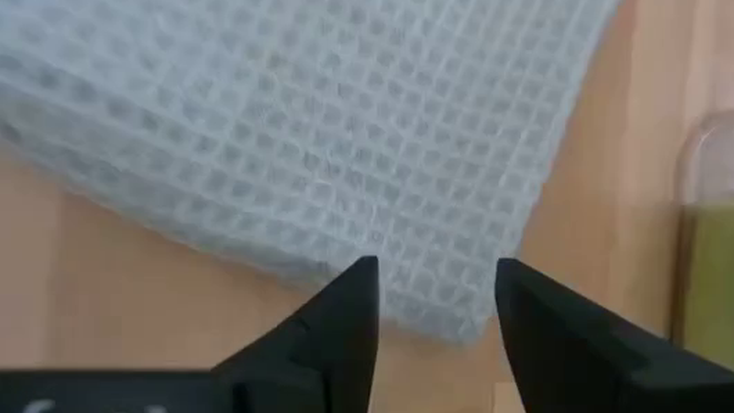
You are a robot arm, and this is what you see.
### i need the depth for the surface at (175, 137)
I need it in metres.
0.123 metres from the camera.

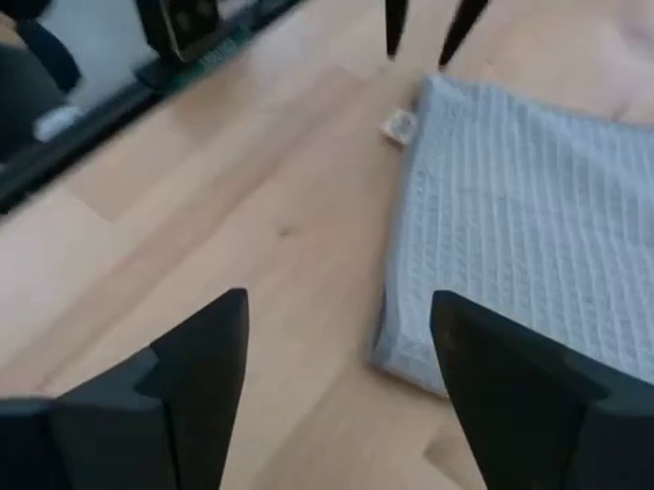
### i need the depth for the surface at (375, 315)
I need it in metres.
0.215 metres from the camera.

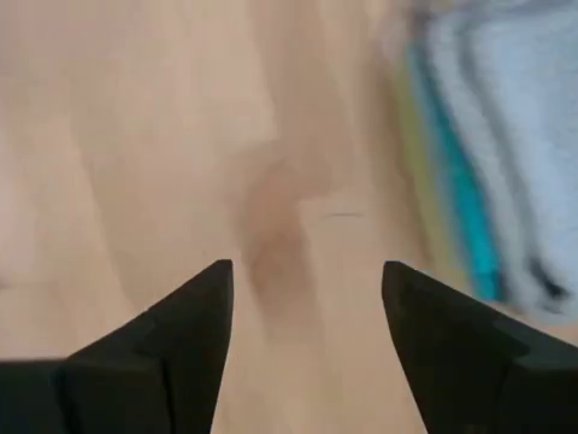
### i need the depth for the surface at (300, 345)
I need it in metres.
0.301 metres from the camera.

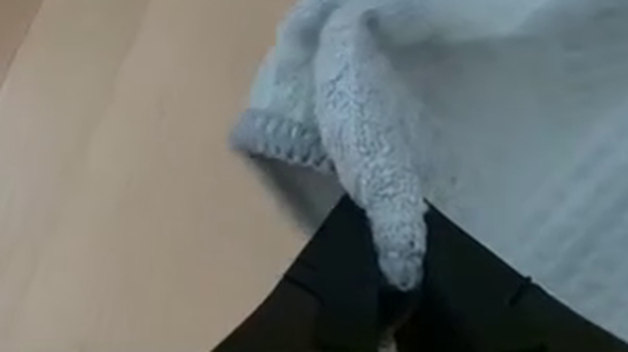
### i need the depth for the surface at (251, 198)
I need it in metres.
0.202 metres from the camera.

